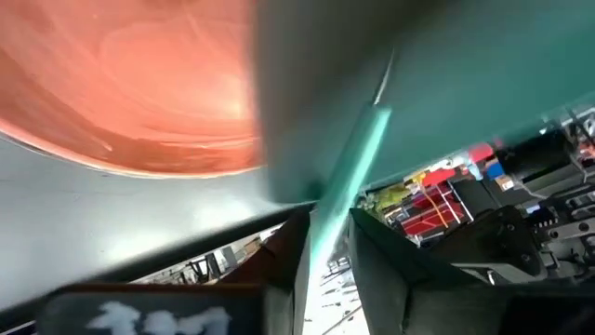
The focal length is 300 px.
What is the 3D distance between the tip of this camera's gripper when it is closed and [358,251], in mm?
22

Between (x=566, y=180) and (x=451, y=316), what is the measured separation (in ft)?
1.594

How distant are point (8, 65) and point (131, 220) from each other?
8.60 inches

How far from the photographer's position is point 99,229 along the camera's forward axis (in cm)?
27.1

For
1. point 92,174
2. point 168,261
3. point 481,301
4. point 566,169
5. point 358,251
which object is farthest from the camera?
point 168,261

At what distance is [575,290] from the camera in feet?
0.109

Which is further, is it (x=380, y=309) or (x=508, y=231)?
(x=508, y=231)

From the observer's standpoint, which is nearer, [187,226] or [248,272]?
[248,272]

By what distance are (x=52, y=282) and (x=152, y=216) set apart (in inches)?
7.77

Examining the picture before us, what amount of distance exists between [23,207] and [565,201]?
40.3cm

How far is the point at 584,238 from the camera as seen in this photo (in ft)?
0.781

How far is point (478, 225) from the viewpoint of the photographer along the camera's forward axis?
25.8 centimetres

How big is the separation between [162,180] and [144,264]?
31.7cm

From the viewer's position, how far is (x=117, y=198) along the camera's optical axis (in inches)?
8.94

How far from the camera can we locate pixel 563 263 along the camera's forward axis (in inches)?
9.68

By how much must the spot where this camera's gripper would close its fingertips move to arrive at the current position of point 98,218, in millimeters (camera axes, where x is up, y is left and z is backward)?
(-23, 179, -137)

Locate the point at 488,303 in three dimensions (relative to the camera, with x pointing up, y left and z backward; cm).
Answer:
(-1.7, -2.4, -3.7)

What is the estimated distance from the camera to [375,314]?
7.7 cm

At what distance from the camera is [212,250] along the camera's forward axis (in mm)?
537

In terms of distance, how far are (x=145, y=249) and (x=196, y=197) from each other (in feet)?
0.615

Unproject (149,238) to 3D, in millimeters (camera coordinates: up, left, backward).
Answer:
(-89, 191, -375)

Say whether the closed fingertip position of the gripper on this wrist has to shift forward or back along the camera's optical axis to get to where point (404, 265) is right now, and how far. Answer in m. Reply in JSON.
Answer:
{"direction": "back", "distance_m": 0.046}

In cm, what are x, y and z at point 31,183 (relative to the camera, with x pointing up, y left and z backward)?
(-0.8, 14.8, -16.2)

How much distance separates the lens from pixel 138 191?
0.760ft

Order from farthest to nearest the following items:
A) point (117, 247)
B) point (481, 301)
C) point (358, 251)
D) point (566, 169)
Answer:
1. point (566, 169)
2. point (117, 247)
3. point (358, 251)
4. point (481, 301)

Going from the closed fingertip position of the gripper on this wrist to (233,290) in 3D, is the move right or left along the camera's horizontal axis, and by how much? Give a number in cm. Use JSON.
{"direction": "left", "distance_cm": 1.8}

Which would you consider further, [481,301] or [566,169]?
[566,169]
